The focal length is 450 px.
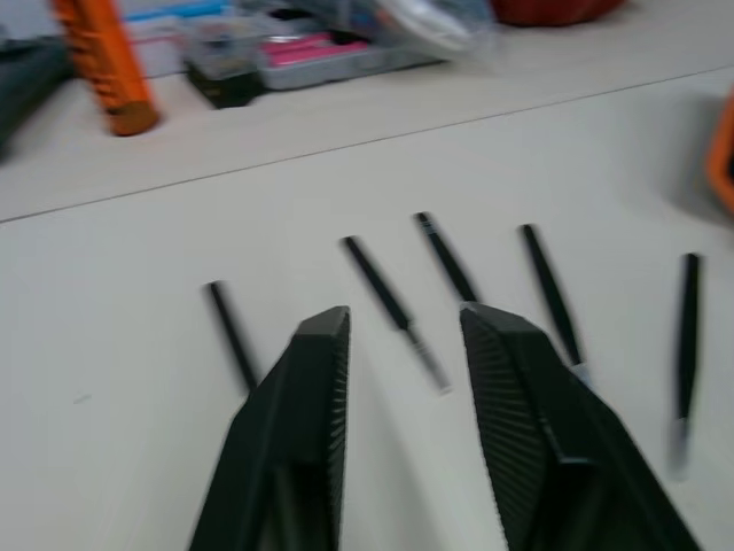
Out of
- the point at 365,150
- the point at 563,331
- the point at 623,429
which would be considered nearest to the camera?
the point at 623,429

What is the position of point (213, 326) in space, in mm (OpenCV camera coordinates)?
(-73, 24, 214)

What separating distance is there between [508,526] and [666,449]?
0.12 m

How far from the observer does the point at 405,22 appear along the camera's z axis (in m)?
0.37

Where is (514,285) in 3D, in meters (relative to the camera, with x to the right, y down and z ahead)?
(0.071, 0.005, 0.220)

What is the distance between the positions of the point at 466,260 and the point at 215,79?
0.951 feet

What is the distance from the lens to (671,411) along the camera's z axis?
0.17 meters

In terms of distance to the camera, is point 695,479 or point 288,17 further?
point 288,17

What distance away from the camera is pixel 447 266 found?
0.23 meters

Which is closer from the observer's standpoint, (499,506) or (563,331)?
(499,506)

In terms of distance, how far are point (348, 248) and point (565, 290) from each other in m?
0.11

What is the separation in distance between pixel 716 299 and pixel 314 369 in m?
0.21

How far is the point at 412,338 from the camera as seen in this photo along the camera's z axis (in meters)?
0.20

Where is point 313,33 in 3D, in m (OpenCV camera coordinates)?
(-0.054, -0.241, 0.447)

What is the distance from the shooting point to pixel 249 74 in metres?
0.40

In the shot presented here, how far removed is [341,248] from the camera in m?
0.25

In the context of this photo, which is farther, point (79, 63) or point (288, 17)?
point (288, 17)

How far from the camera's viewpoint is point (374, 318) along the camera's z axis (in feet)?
0.69

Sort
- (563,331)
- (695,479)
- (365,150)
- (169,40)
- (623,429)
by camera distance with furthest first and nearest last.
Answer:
(169,40), (365,150), (563,331), (695,479), (623,429)

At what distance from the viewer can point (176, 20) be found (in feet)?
1.42

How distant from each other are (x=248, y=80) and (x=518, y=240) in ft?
0.96

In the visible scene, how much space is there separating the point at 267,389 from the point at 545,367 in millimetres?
43

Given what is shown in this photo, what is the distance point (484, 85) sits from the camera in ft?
1.30
